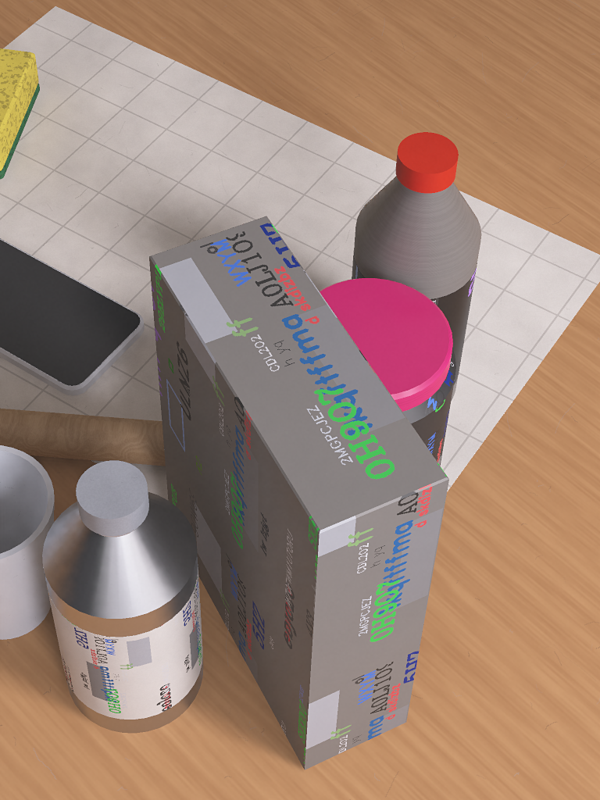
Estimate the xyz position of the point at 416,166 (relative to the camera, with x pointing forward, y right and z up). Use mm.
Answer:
(737, 57, 114)

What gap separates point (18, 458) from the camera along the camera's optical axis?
0.734m

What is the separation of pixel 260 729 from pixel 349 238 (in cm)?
34.0

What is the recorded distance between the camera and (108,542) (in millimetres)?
643

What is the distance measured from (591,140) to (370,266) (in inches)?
12.02

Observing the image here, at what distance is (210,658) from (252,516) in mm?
147

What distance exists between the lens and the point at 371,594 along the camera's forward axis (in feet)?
2.048

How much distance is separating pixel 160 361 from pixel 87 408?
173 millimetres

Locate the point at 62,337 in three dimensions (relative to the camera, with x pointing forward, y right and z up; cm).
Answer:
(88.6, -13.9, 3.7)

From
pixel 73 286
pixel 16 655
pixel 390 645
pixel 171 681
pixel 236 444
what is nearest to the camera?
pixel 236 444

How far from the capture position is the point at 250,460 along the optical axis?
2.031 ft

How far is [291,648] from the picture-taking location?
669mm

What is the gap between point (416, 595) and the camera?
64.6 centimetres

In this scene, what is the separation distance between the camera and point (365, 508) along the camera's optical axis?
0.573m

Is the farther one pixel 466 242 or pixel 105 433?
pixel 105 433

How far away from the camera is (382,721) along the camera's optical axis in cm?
73.2

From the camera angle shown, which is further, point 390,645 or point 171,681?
point 171,681

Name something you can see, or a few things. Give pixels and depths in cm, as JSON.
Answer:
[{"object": "bottle", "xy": [125, 601], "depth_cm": 65.1}]
